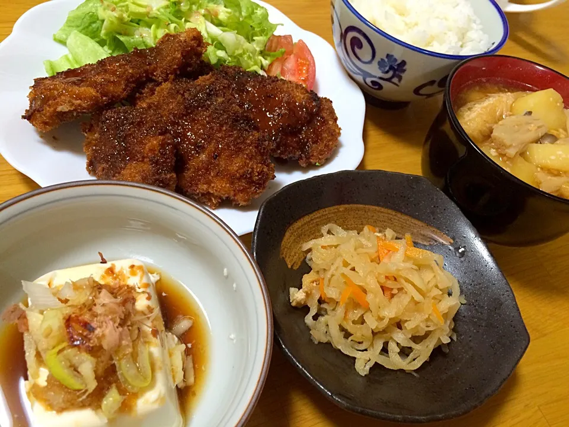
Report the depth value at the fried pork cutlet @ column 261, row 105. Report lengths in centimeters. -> 34.5 cm
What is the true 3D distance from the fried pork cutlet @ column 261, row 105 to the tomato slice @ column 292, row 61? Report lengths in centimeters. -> 5.9 cm
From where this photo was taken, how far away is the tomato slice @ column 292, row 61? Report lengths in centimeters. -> 38.9 cm
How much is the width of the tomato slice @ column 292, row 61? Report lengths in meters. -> 0.029 m
